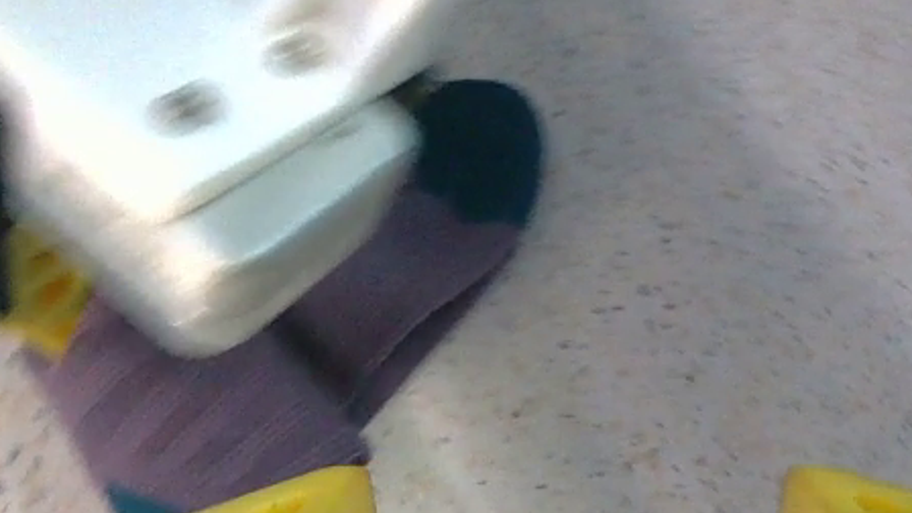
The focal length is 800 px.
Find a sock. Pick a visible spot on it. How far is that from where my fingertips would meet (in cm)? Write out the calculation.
Where the fingertips would meet: pixel (578, 507), depth ~ 9.3 cm
Sock: pixel (182, 436), depth ~ 17.4 cm
Ahead = object depth - fingertip depth = 17.4 - 9.3 = 8.1 cm
Right of the fingertips ~ -8.6 cm
Down from the fingertips ~ 1.5 cm
Total distance = sqrt(ahead**2 + right**2 + down**2) = sqrt(8.1**2 + (-8.6)**2 + 1.5**2) = 11.9 cm
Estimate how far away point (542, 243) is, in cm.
26.6
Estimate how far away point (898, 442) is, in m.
0.270
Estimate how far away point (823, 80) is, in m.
0.333
